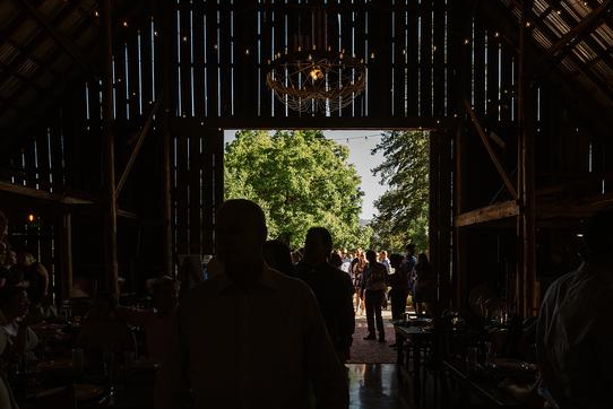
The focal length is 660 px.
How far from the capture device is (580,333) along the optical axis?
2237 millimetres

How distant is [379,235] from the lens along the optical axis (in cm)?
3348

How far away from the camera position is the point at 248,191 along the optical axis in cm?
2854

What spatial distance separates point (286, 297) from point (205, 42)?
13.3m

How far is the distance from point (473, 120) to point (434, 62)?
2057 millimetres

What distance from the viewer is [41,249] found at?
1526 cm

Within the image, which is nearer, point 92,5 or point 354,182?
point 92,5

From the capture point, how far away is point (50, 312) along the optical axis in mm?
9584

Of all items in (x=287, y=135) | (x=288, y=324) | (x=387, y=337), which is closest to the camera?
(x=288, y=324)

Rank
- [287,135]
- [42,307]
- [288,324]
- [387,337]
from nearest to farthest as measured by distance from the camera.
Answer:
[288,324] < [42,307] < [387,337] < [287,135]

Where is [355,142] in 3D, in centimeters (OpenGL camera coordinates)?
(248, 310, -3294)

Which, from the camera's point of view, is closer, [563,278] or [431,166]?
[563,278]

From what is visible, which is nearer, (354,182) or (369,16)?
(369,16)

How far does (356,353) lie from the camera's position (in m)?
11.3

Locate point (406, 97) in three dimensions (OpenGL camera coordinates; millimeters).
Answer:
(2281, 2434, -14881)

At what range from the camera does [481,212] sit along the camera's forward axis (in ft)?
40.8

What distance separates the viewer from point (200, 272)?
984cm

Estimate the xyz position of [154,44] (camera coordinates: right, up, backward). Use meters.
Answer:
(-3.42, 3.61, -14.83)

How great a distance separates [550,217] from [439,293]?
3186 mm

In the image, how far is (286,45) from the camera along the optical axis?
14957mm

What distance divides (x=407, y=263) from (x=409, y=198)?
54.9 ft

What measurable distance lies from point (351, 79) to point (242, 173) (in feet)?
64.8

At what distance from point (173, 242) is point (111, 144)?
3.89 m
